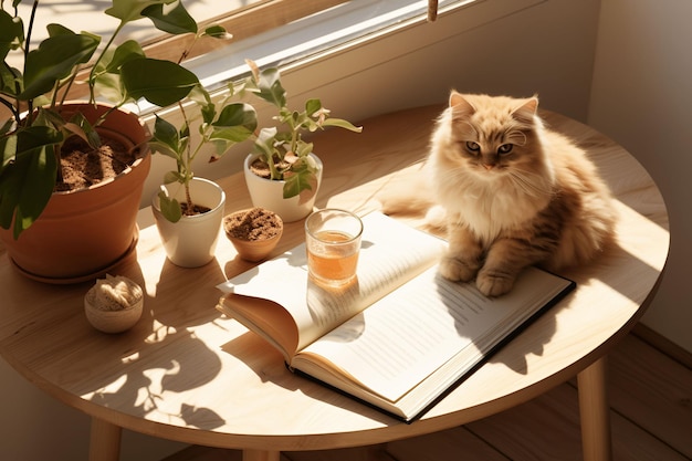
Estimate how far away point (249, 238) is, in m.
1.29
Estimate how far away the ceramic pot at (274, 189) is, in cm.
136.8
